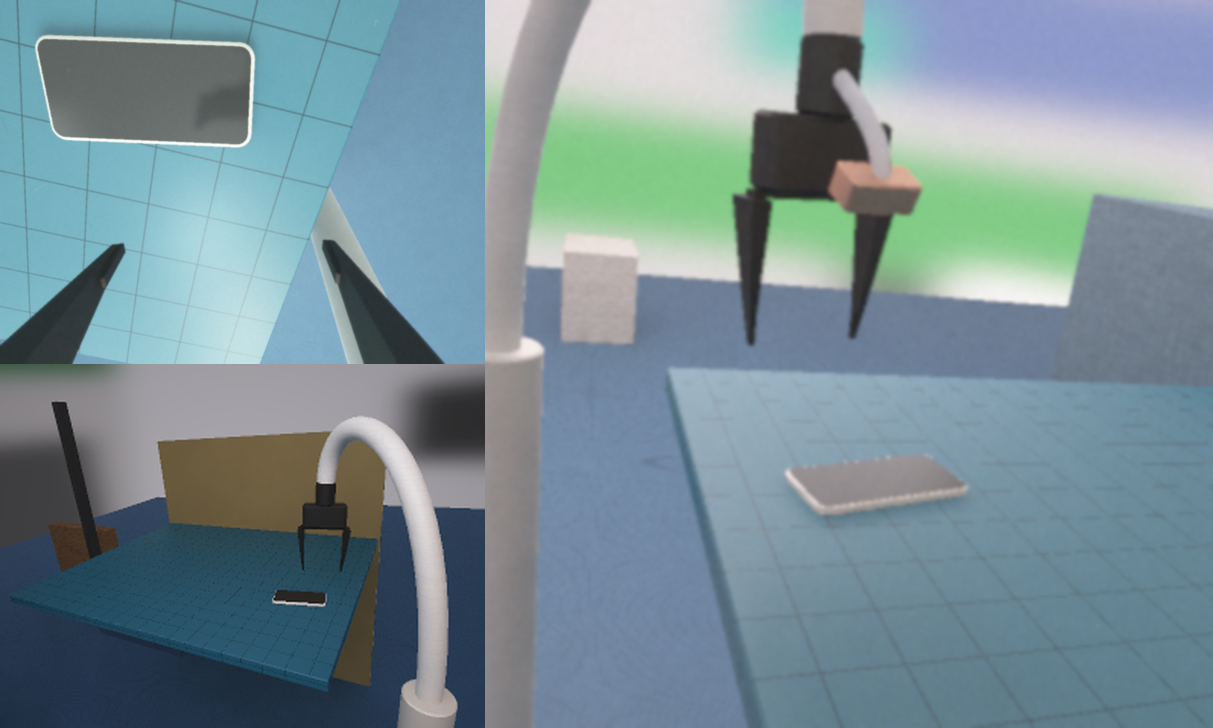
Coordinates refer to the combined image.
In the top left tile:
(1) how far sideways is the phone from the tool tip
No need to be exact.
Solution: That's 6 centimetres left.
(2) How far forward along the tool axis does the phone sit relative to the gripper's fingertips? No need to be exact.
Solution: About 11 centimetres, forward only.
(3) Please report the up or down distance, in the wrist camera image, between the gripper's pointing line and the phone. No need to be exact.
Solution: That's 6 centimetres up, gripper frame.
